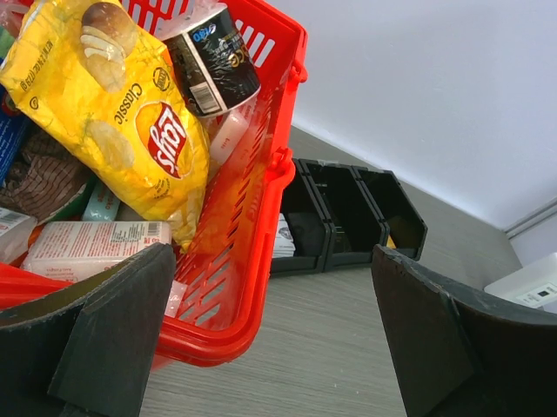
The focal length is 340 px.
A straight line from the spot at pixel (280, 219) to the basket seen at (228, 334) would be 15.4 inches long.
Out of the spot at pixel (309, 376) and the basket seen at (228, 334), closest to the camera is the basket seen at (228, 334).
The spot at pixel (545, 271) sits 24.9 inches from the camera.
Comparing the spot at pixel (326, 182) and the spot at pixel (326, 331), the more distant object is the spot at pixel (326, 182).
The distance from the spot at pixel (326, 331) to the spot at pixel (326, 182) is 10.4 inches.
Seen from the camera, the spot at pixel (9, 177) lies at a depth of 10.0 inches.
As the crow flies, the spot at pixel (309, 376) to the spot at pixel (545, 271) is 20.3 inches.
